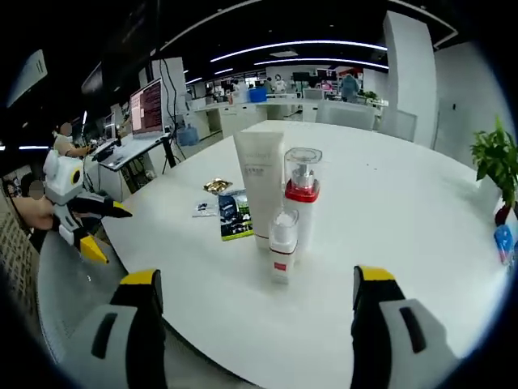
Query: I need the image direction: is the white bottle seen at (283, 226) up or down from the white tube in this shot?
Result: down
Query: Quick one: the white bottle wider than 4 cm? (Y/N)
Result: N
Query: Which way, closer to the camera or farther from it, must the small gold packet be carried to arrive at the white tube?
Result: closer
